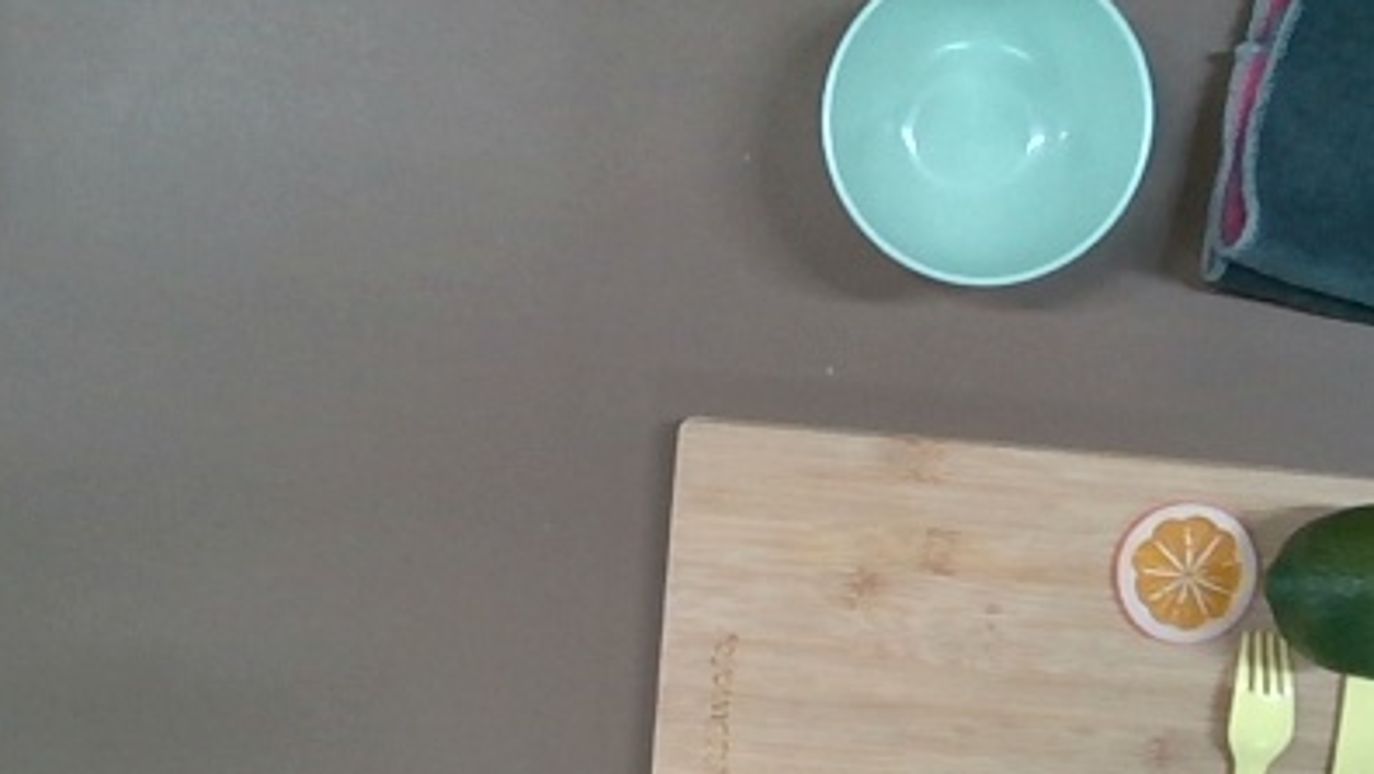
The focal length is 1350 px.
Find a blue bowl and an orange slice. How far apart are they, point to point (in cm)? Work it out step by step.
Blue bowl: pixel (990, 105), depth ~ 52.7 cm
Orange slice: pixel (1191, 557), depth ~ 54.5 cm
Gap in the image plane ~ 19.8 cm
Depth gap = 54.5 - 52.7 = 1.8 cm
Straight-line distance = sqrt(gap in the image plane**2 + depth gap**2) = sqrt(19.8**2 + 1.8**2) = 19.9 cm
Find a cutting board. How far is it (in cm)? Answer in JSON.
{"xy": [921, 730], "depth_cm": 56.4}
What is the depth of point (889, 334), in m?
0.556
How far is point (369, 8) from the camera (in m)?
0.549
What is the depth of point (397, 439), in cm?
57.1
